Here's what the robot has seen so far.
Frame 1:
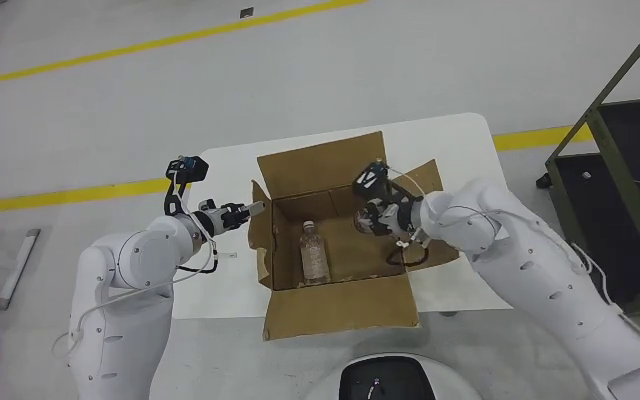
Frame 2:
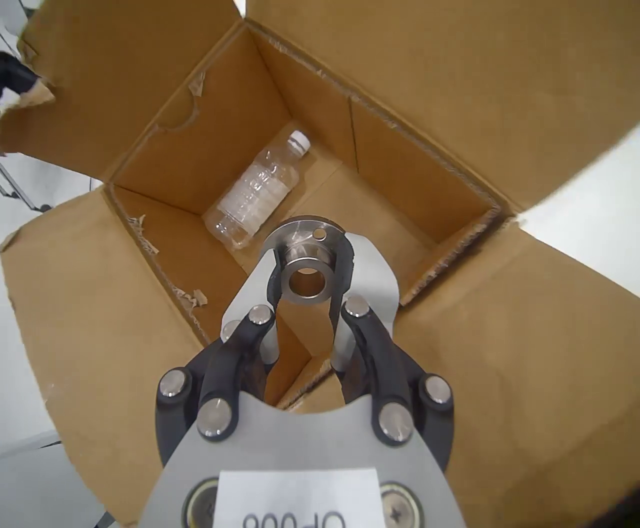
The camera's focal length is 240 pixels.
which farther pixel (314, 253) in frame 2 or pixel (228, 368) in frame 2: pixel (314, 253) in frame 2
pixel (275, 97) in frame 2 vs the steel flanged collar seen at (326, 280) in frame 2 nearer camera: steel flanged collar seen at (326, 280) in frame 2
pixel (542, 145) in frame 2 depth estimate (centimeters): 11.8
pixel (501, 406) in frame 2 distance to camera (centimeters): 11.6
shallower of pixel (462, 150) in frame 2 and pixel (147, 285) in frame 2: pixel (462, 150) in frame 2
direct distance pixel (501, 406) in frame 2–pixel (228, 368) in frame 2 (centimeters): 13.9
